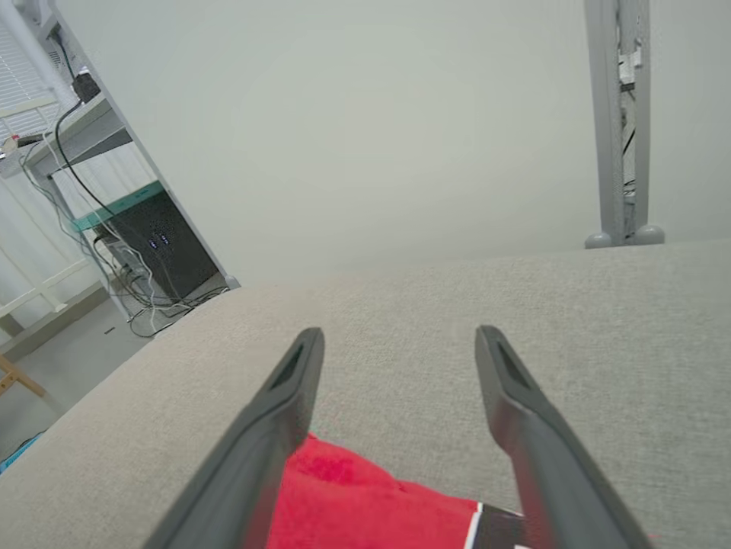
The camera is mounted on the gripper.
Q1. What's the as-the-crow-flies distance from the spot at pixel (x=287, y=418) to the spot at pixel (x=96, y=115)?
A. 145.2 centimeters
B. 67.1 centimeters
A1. A

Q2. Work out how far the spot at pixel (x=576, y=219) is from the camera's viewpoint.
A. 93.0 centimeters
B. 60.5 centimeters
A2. B

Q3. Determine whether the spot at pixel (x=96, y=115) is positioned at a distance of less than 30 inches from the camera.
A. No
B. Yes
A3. A

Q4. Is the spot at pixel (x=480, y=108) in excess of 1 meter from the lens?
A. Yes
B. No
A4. B

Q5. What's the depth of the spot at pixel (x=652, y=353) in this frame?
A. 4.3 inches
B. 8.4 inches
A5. B

